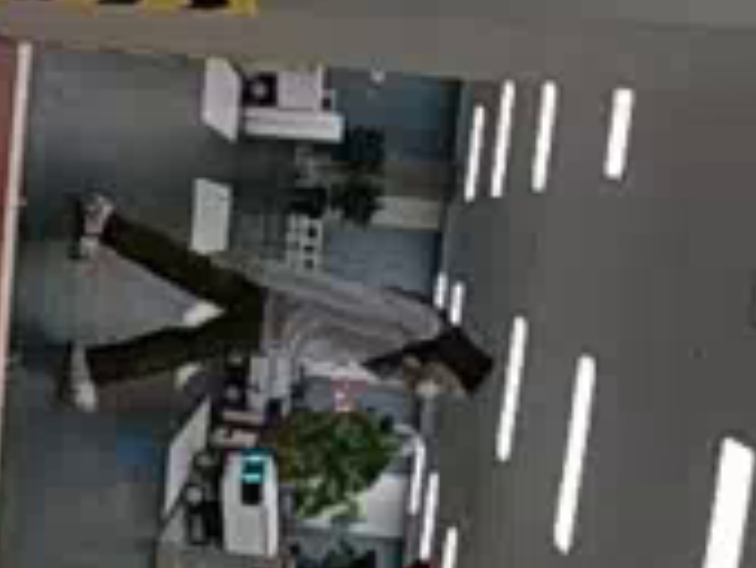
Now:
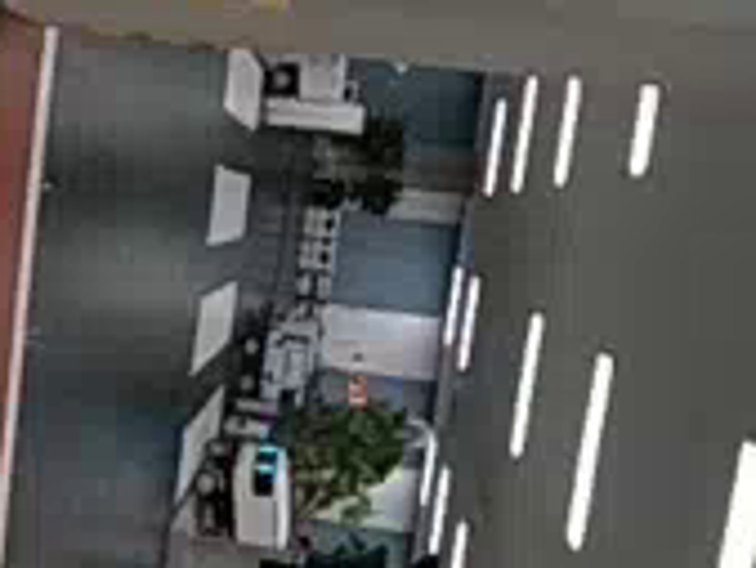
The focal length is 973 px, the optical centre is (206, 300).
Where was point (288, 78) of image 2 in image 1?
[266, 88]
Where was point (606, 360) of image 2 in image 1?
[588, 362]
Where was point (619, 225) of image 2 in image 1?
[597, 228]
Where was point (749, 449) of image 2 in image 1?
[730, 447]
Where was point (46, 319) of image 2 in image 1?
[27, 335]
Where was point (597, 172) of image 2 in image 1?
[574, 175]
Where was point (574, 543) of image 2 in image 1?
[562, 546]
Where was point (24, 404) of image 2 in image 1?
[6, 421]
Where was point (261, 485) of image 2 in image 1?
[249, 494]
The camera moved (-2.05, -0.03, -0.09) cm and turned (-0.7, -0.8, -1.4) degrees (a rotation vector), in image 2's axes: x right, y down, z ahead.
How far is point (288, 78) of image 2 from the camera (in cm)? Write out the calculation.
In image 1: (266, 88)
Lens distortion: small
Corrected for the turn = (266, 88) rotated by (0.7, 0.8, 1.4) degrees = (285, 77)
Parallax in x = 285 - 288 = -3 px, too small to triangulate
Depth ≈ 896.8 cm
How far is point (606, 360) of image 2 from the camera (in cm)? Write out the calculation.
In image 1: (588, 362)
Lens distortion: small
Corrected for the turn = (588, 362) rotated by (0.7, 0.8, 1.4) degrees = (602, 360)
Parallax in x = 602 - 606 = -4 px, too small to triangulate
Depth ≈ 617.1 cm
